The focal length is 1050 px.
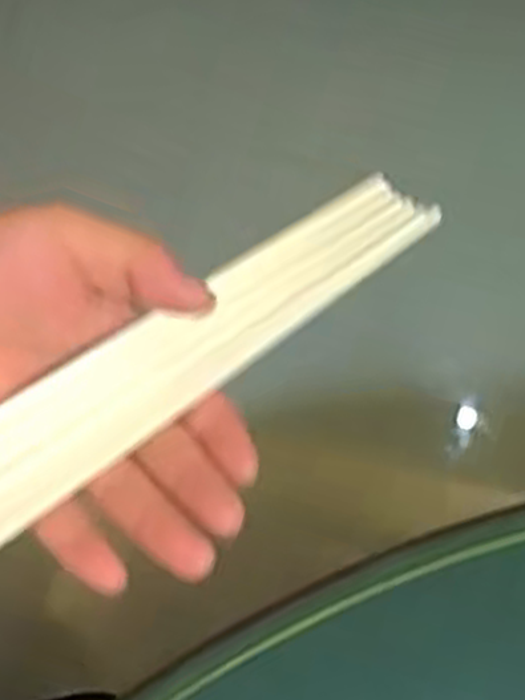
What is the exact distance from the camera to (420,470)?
65.41 inches

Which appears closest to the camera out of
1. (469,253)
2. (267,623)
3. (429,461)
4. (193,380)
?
(193,380)

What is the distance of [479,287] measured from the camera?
1834 millimetres

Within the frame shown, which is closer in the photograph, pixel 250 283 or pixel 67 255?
pixel 67 255

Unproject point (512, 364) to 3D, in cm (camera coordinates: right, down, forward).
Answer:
(41.6, 2.7, 178.3)

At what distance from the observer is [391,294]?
1841 mm

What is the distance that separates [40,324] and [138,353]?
0.041m

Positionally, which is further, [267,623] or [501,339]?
[501,339]

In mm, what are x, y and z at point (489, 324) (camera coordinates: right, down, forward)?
(381, -40, 1805)

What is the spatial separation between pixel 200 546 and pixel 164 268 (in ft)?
0.330

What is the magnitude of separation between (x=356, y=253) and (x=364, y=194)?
0.103 feet

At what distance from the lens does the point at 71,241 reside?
0.380 m

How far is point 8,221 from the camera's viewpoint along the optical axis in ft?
1.252

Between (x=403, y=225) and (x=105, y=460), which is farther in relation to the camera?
(x=403, y=225)

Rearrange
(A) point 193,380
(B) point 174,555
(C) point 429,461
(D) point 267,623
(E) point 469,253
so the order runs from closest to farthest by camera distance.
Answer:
(B) point 174,555
(A) point 193,380
(D) point 267,623
(C) point 429,461
(E) point 469,253

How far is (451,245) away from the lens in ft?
6.173

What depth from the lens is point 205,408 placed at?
399 mm

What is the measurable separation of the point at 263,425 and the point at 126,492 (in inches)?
53.04

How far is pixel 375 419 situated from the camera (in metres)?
1.724

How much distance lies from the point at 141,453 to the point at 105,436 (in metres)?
0.016

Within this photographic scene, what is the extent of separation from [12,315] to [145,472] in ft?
0.246

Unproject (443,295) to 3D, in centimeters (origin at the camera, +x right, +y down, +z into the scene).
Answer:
(31.0, -9.1, 185.1)

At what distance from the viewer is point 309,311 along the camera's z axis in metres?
0.427
